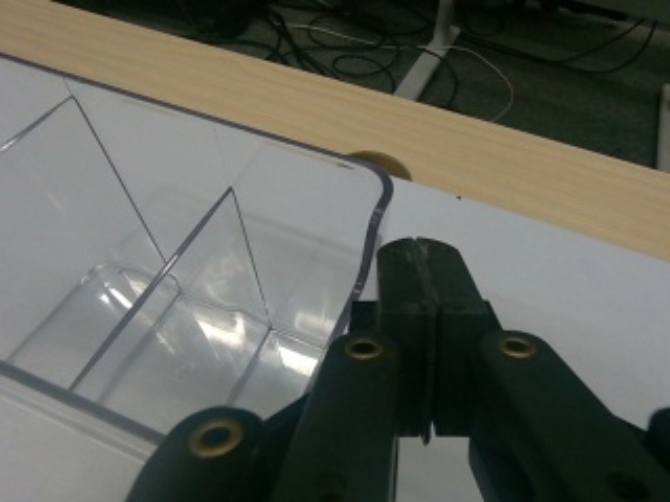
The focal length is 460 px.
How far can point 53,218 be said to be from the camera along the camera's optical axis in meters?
0.223

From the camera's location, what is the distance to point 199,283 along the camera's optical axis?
0.198 meters

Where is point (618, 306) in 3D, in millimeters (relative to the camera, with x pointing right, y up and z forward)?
(122, -24, 185)

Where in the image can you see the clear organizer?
(139, 272)

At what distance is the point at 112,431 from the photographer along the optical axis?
16.2 centimetres

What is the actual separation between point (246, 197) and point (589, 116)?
52.67 inches

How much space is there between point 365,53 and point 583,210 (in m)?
1.318

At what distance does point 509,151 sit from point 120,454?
0.839ft

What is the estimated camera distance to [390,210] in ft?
0.724

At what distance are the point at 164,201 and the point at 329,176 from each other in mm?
81

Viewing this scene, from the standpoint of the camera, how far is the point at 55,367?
6.97 inches

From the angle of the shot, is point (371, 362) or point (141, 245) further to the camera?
point (141, 245)

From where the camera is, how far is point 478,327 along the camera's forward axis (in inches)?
2.96

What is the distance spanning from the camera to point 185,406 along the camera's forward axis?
0.167m

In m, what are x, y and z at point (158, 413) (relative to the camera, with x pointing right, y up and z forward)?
(-0.062, -0.057, 0.166)

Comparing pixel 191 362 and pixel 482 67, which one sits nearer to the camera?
pixel 191 362

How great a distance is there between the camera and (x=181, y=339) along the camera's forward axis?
0.183 m

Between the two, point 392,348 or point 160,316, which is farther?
point 160,316
